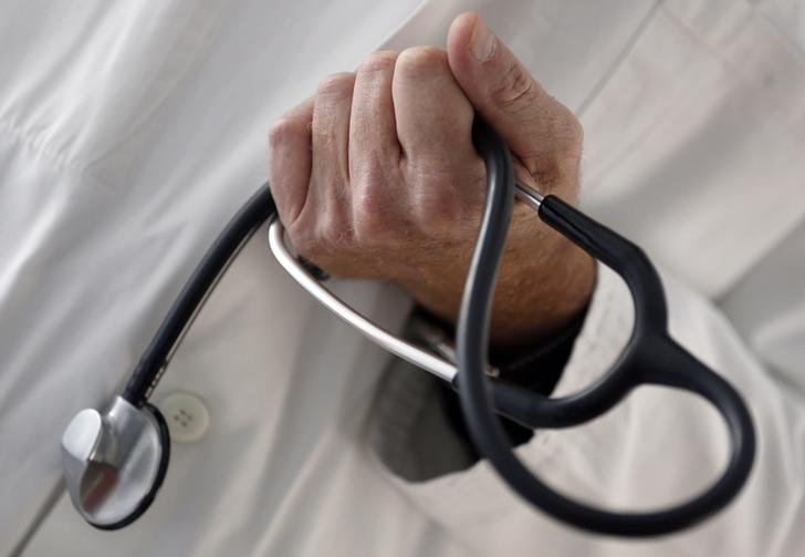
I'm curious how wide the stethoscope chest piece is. 4.6 cm
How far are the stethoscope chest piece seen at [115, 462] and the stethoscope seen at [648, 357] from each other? 25.7 cm
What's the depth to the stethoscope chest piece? 57.4 cm
